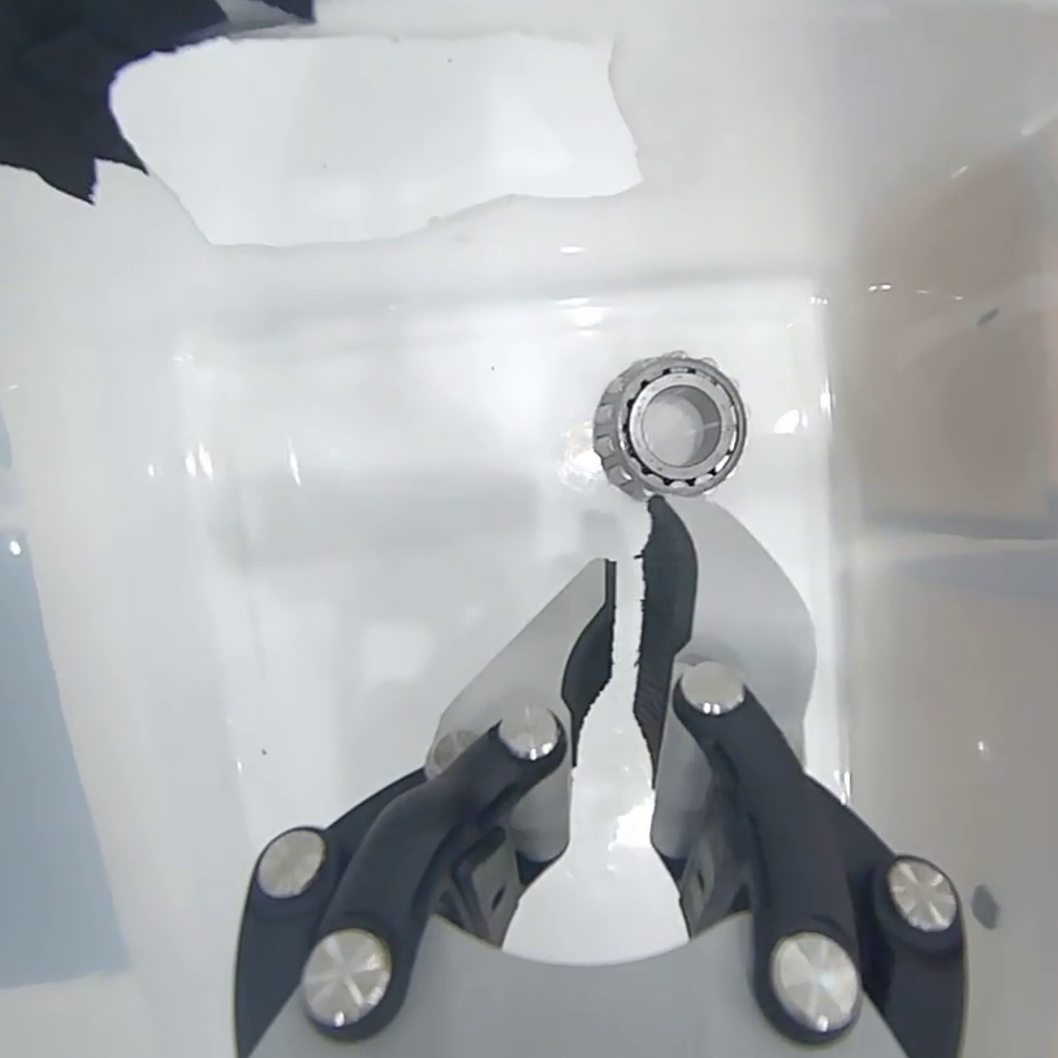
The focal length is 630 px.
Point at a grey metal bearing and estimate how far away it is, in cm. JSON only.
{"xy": [666, 420], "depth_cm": 16.2}
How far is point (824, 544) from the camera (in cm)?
17.4
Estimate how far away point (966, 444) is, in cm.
12.7
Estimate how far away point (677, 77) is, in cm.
8.3
